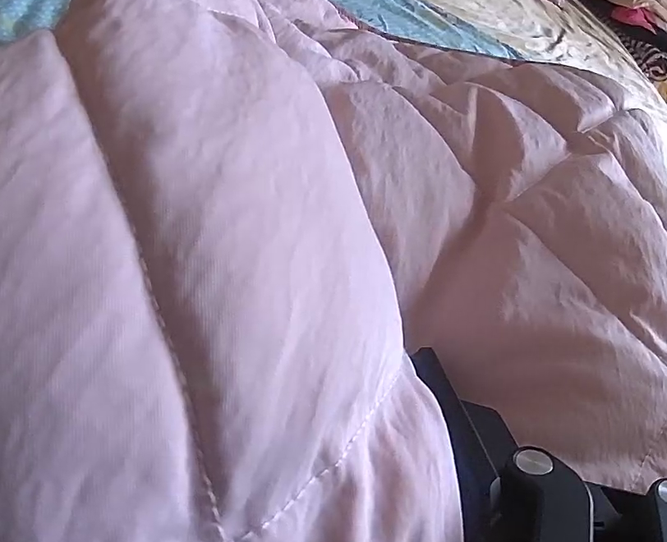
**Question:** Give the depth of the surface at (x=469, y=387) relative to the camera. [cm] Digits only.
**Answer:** 11.8

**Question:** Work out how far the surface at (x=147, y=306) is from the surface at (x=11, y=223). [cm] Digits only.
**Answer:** 2.2

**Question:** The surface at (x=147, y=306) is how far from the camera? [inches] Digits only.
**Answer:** 2.6

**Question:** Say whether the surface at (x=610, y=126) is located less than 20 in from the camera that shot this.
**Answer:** Yes

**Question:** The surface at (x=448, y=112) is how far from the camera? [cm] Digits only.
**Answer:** 16.4

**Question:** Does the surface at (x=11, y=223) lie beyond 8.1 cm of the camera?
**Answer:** No

